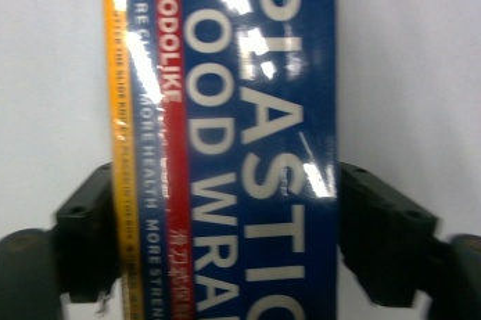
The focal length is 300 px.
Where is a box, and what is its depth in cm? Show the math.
Pixel: (221, 64)
Endpoints: (115, 167), (334, 164)
Span in pixels = sqrt((334 - 115)^2 + (167 - 164)^2) = 219 px
Actual span ≈ 4.1 cm
Distance from the camera = focal length * actual span / span in pixels = 300 * 4.1 / 219 = 5.6 cm
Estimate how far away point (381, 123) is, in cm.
11.9
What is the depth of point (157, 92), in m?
0.055
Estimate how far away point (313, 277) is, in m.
0.059
